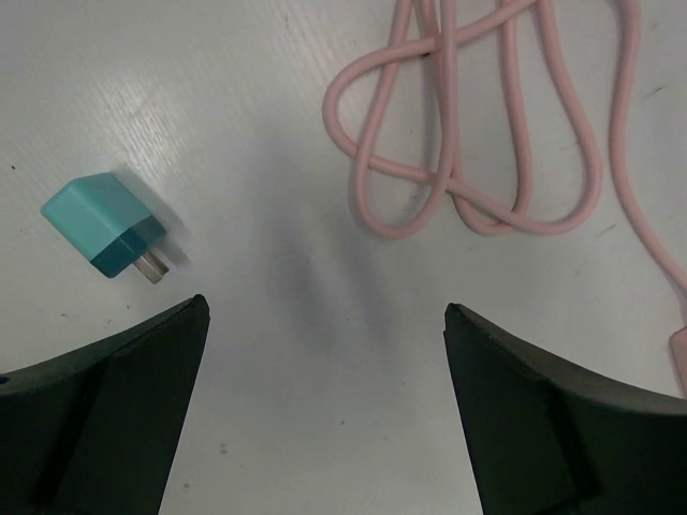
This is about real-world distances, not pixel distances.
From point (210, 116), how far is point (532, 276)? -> About 0.224 metres.
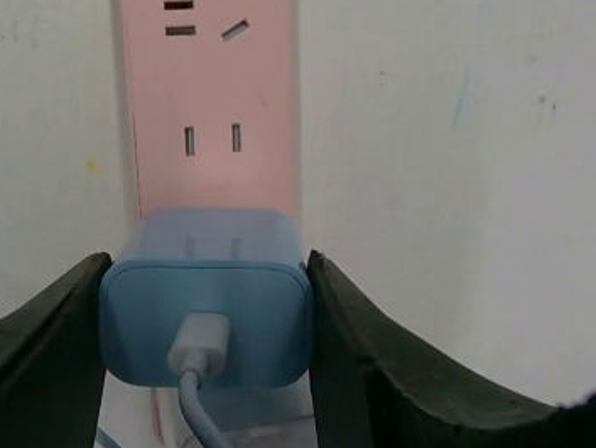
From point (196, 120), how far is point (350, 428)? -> About 0.100 metres.
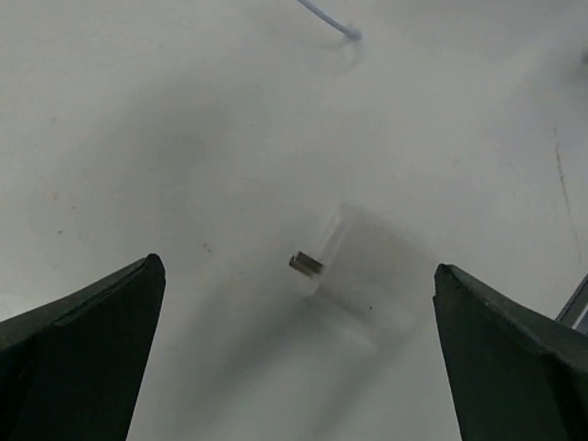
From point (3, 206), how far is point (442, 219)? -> About 0.244 metres.
